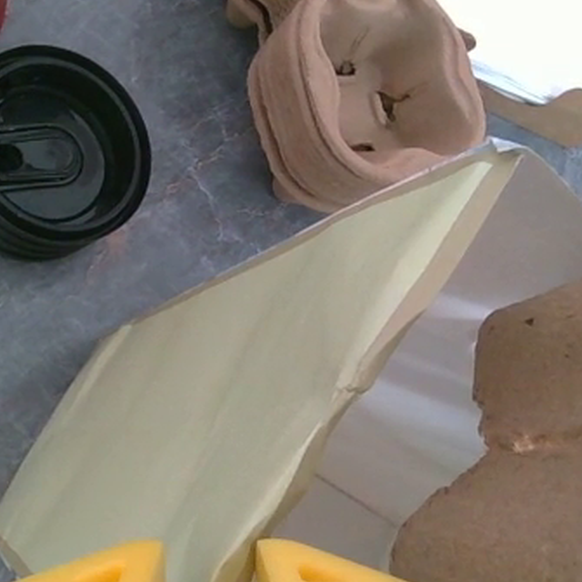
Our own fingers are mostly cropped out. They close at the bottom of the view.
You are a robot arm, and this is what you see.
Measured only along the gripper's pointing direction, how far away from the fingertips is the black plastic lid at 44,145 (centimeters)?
Around 24.7 cm to go.
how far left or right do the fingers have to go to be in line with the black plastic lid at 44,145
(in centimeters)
7.7 cm left to line up with the black plastic lid at 44,145.
